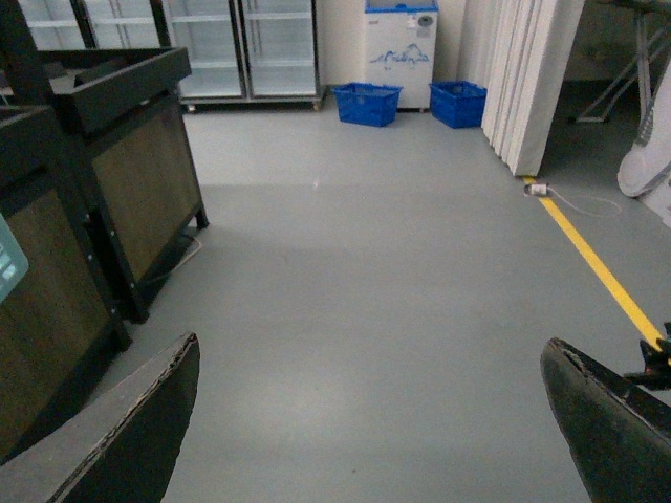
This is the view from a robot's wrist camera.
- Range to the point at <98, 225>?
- 1080 mm
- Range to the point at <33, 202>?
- 876 mm
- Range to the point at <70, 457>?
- 62 mm
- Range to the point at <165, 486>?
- 85 mm
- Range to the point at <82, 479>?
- 61 mm
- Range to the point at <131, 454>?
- 72 mm
